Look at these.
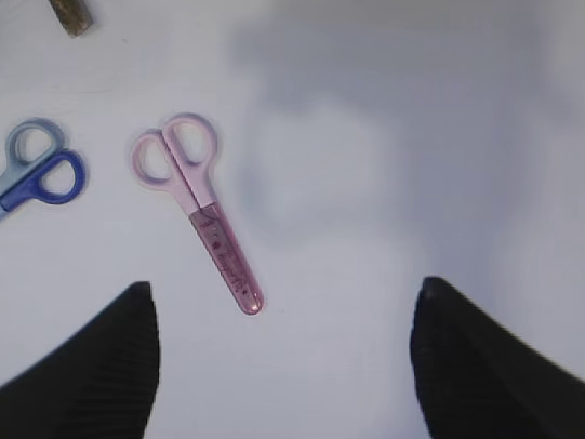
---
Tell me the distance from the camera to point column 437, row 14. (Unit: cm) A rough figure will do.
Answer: 28
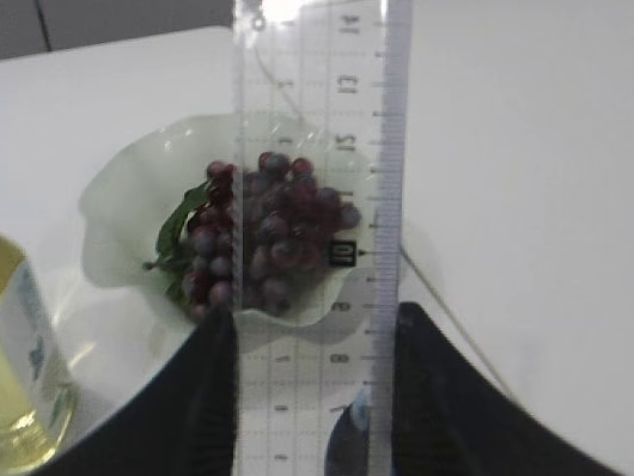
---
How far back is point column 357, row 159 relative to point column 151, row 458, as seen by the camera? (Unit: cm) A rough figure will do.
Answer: 3
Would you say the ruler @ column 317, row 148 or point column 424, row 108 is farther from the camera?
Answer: point column 424, row 108
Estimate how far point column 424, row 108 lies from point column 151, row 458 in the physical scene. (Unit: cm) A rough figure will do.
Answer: 57
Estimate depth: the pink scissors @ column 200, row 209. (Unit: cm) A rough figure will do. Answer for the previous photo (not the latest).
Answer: 31
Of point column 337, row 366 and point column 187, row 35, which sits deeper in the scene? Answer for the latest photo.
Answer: point column 187, row 35
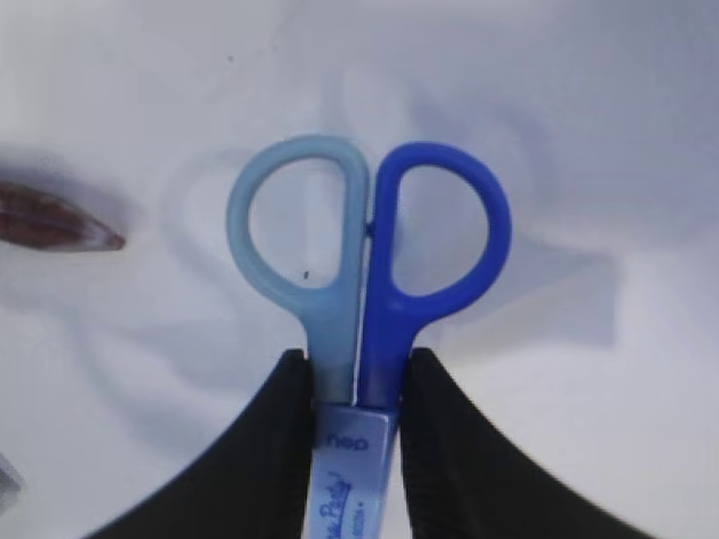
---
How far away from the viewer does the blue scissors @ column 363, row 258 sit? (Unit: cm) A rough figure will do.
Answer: 12
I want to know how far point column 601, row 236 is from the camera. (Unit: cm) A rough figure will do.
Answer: 13
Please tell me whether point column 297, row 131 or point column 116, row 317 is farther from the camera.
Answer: point column 116, row 317
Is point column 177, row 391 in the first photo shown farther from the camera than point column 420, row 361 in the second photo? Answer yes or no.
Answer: Yes.
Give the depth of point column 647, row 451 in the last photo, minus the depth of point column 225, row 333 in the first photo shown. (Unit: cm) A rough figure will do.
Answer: -18
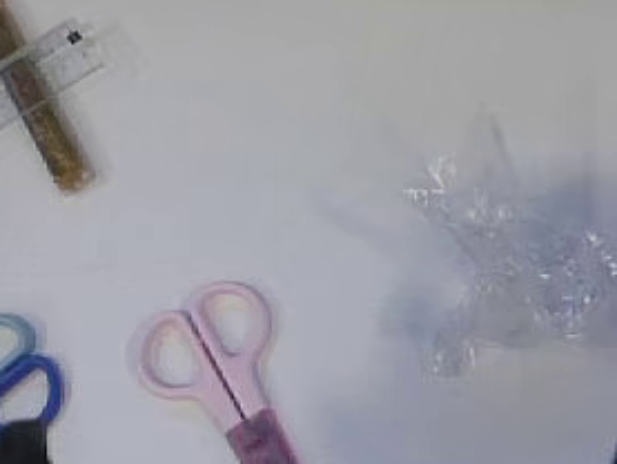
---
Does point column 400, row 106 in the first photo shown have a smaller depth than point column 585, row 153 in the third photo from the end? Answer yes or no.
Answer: Yes.
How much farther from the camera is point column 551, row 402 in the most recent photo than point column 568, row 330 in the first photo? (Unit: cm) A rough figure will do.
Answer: 8
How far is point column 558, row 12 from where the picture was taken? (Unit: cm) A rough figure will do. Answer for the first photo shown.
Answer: 27
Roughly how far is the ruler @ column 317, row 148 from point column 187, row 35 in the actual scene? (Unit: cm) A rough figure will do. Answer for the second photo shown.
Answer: 65
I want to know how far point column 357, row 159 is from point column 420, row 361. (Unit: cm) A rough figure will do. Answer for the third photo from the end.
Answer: 4
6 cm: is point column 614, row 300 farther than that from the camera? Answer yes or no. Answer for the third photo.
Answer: Yes.
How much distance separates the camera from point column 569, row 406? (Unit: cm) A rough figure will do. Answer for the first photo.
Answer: 7
